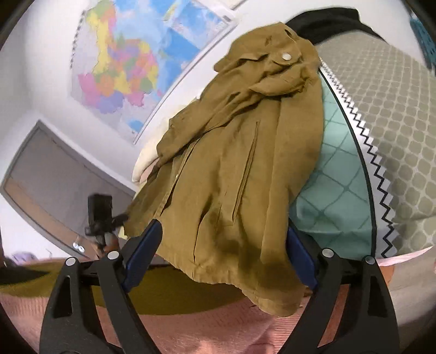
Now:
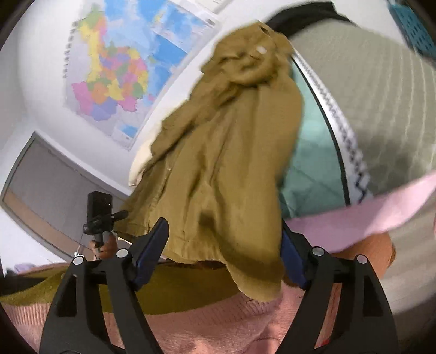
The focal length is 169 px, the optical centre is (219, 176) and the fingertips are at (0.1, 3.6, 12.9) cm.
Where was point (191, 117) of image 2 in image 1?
[202, 122]
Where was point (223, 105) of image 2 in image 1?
[238, 113]
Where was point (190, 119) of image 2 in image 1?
[202, 125]
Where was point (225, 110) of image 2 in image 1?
[241, 119]
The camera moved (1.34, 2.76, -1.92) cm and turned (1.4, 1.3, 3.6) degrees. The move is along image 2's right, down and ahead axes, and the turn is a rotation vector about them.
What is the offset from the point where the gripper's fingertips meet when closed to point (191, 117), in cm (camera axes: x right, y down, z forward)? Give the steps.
Match in image 1: (202, 122)
Lens distortion: too large to triangulate
Depth ≈ 32.2 cm
Right of the camera ≈ -5.7 cm
Down from the camera ≈ -12.1 cm
From the fingertips = (right, down, depth) − fingertips = (-5.7, -12.1, 32.2) − (0.1, 3.6, 12.9) = (-5.8, -15.7, 19.3) cm
Between the fingers? no
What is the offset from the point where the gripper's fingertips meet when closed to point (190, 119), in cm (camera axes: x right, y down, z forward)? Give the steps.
Match in image 1: (202, 125)
Lens distortion: small
Without the rotation = (202, 125) rotated by (-1.4, -1.3, -3.6) degrees = (195, 131)
Shift in y = 131 − 119 = 12 px
Pixels from centre = 131 − 176 = -45 px
Depth = (focal length × move down − pixels from centre × move ahead) ÷ shift = (169 × 2.76 − (-45) × (-1.92)) ÷ 12 = (466.44 − 86.4) ÷ 12 = 380.04 ÷ 12 = 31.7 cm
Right of the camera ≈ -5.7 cm
Down from the camera ≈ -11.3 cm
From the fingertips = (right, down, depth) − fingertips = (-5.7, -11.3, 31.7) − (0.1, 3.6, 12.9) = (-5.8, -14.9, 18.8) cm
Between the fingers? no
